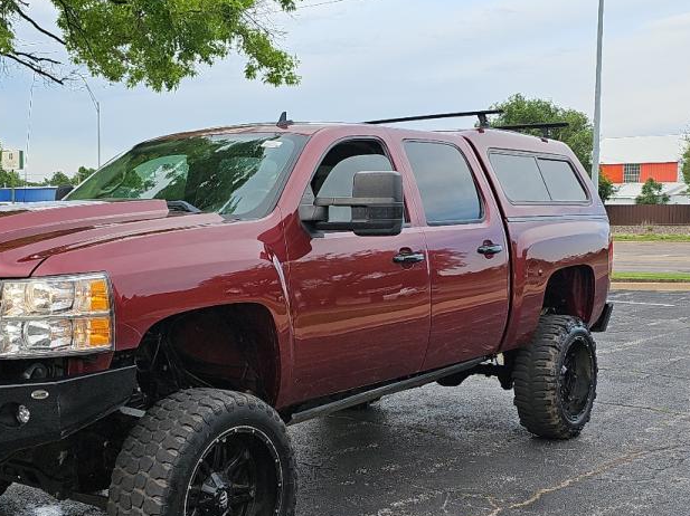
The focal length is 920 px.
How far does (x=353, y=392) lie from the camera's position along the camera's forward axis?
15.6ft

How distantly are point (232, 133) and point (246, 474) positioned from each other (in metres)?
1.95

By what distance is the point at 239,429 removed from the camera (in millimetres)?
3602

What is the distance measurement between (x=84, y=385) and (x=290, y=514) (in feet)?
3.74

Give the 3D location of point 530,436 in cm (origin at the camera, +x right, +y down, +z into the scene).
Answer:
(129, 125, 648)

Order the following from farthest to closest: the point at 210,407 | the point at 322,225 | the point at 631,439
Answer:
the point at 631,439, the point at 322,225, the point at 210,407

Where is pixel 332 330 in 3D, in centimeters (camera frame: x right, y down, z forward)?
(-6, 34, 433)

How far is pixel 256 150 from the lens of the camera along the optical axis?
463 cm

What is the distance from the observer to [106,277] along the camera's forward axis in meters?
3.32

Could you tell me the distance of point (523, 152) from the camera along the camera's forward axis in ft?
21.0

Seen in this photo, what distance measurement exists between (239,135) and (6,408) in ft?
7.25

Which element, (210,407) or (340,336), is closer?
(210,407)

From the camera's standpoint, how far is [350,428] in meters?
6.62

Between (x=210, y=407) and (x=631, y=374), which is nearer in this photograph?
(x=210, y=407)

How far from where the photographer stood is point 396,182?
13.3 feet

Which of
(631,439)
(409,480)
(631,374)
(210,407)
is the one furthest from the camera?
(631,374)

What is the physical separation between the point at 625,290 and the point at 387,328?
14.8 meters

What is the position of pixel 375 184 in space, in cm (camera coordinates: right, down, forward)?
(13, -32, 401)

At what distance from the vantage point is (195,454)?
11.0 ft

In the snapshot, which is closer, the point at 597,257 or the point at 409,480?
the point at 409,480

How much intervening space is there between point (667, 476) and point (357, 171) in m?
2.65

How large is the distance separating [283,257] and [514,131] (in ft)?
11.1

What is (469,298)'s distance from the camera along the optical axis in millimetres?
5295
